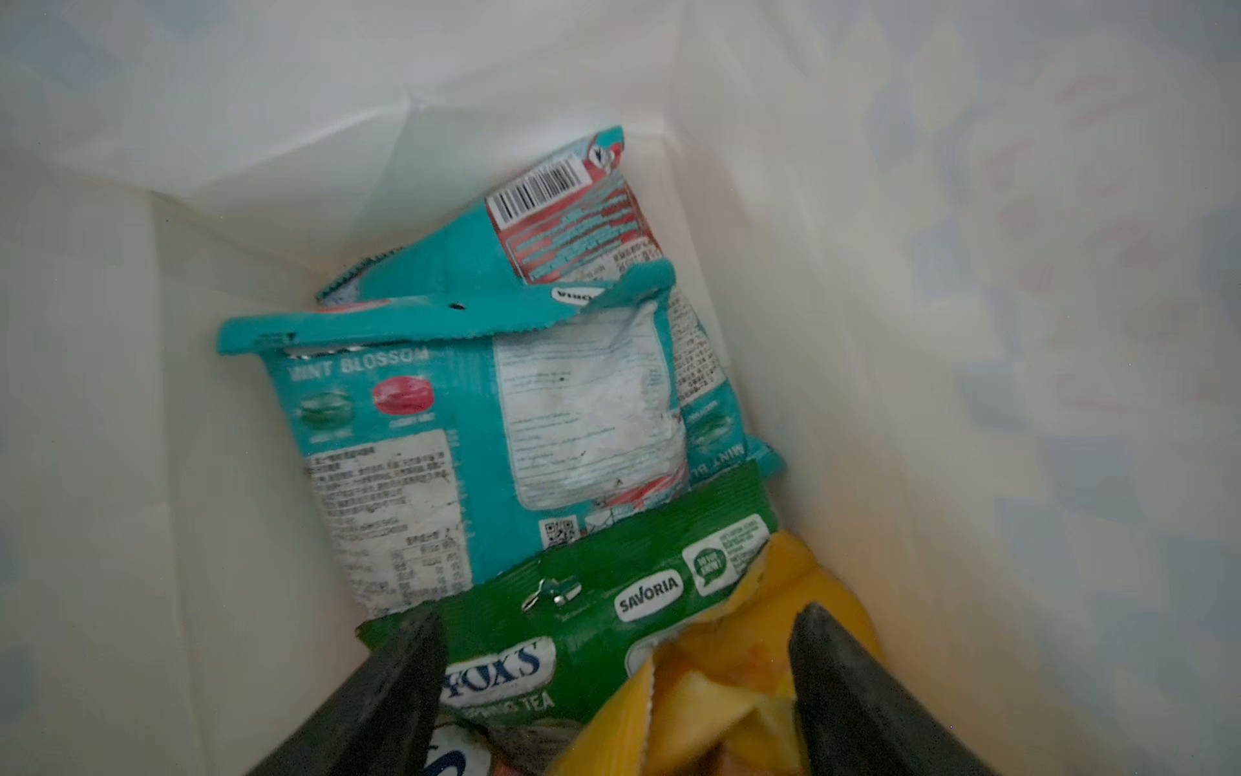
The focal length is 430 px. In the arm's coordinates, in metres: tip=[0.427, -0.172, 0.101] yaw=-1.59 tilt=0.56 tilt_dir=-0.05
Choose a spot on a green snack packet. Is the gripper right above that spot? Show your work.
Green snack packet: pixel (577, 625)
Spot straight below the gripper: (609, 576)
Gap right in the image ≈ -0.010 m
Gap up in the image ≈ -0.013 m
Image right, in the arm's axes = (cos(yaw), sin(yaw)) = (cos(-1.59), sin(-1.59)) = (-0.019, -1.000)
Image up, in the arm's axes = (-sin(yaw), cos(yaw)) = (1.000, -0.019)
Move = gap right × image right + gap up × image up = -0.010 × (-0.019, -1.000) + (-0.013) × (1.000, -0.019) = (-0.013, 0.010) m
Goal = tip + move = (0.427, -0.172) + (-0.013, 0.010) = (0.414, -0.162) m
Distance to move = √((-0.013)² + 0.010²) = 0.016 m
Lined up (within 0.02 m)? 0.016 < 0.02, so yes
